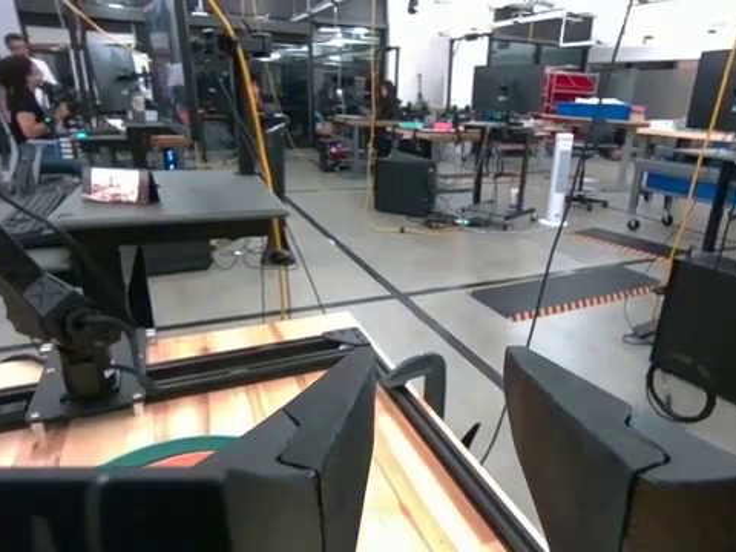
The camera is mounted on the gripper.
In this picture, how far from the camera is the surface at 499,186?

Around 5.13 meters.

How far does the surface at 492,284 lie from the point of view of this shot?

Around 3.16 meters.

Distance of the surface at 143,236 relative to the surface at 316,407?

Around 1.00 meters.

Estimate, in the real 3D scene, the distance from the surface at 226,187 to the surface at 348,289.

Around 1.86 meters.

Say the depth of the surface at 348,289.

Around 3.05 meters.

Can you tell if the surface at 367,60 is more than 9 meters away from the camera? Write 1 for yes and 0 for no.

0

The surface at 316,407 is how far from the camera?

Around 0.07 meters.

Which is nearer to the camera, would you say: the surface at 226,187 or the surface at 143,236?

The surface at 143,236.

